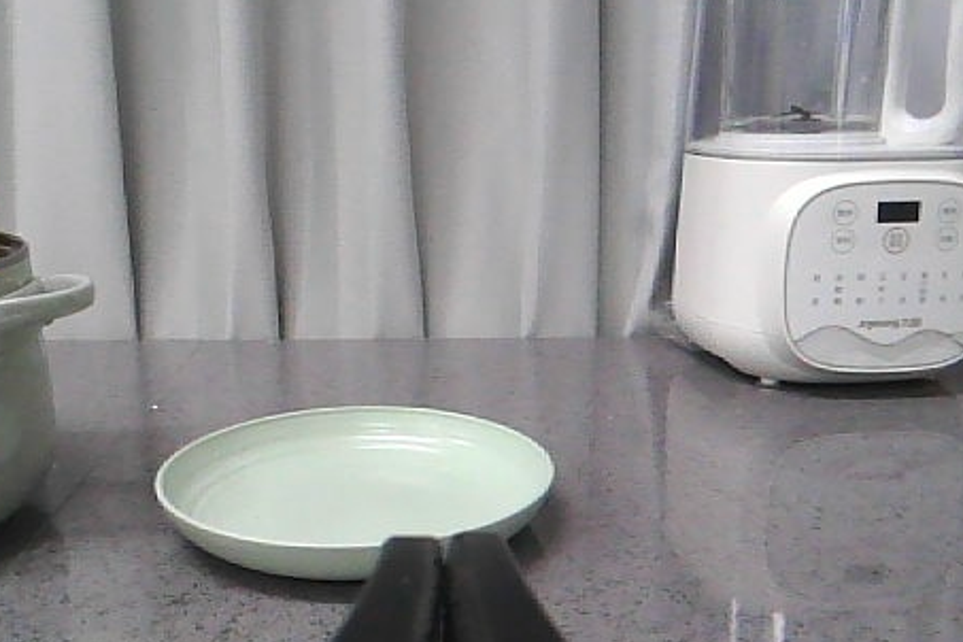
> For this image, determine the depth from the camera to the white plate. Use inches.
Estimated at 21.6 inches.
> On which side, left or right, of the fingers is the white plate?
It's left for the white plate.
